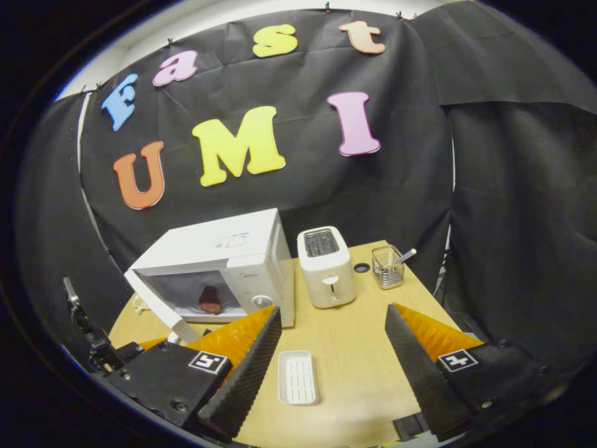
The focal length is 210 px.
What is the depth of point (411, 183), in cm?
83.8
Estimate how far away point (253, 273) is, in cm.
35.9
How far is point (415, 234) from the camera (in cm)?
92.4
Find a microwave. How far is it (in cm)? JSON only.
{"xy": [230, 249], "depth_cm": 40.1}
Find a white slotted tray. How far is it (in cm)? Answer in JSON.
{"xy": [298, 377], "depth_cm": 31.2}
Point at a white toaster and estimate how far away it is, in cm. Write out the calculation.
Position in the image: (327, 265)
Edges: (302, 272), (351, 262)
Size in pixels = sqrt((351 - 302)^2 + (272 - 262)^2) = 50 px
Physical size ≈ 11.0 cm
Depth = focal length * physical size / size in pixels = 210 * 11.0 / 50 = 46.2 cm
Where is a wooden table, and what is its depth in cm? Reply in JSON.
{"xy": [355, 354], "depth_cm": 36.7}
